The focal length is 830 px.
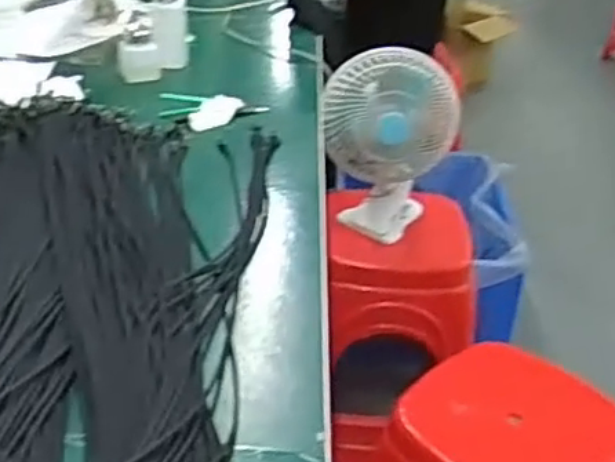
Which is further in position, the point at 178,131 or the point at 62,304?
the point at 178,131

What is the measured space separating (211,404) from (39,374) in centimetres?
14.0

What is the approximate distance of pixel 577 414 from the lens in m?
1.082

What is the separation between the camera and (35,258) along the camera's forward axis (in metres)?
0.778

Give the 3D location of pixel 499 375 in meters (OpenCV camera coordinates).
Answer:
(0.264, 0.198, 1.148)

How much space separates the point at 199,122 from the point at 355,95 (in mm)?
274

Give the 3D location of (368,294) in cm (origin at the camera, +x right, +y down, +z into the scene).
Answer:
(10.7, 11.0, 145.3)

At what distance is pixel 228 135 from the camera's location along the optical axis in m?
1.098

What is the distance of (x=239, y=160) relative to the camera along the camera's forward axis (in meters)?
1.047

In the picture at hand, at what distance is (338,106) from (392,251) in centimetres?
30.8

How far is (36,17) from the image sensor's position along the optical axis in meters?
1.506

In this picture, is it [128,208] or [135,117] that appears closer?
[128,208]

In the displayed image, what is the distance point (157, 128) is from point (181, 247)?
281mm

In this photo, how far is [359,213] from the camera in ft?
4.565

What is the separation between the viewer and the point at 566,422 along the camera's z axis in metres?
1.093

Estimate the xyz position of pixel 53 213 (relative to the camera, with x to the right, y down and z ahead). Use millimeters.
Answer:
(-258, -18, 844)

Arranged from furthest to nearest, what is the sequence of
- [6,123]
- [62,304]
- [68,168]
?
[6,123] > [68,168] > [62,304]

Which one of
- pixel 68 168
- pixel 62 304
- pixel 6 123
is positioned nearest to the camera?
pixel 62 304

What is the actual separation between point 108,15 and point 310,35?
0.362 metres

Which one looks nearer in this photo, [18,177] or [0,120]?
[18,177]

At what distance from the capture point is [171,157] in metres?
1.039

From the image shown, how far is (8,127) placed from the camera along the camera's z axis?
1.041m

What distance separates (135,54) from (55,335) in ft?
2.160
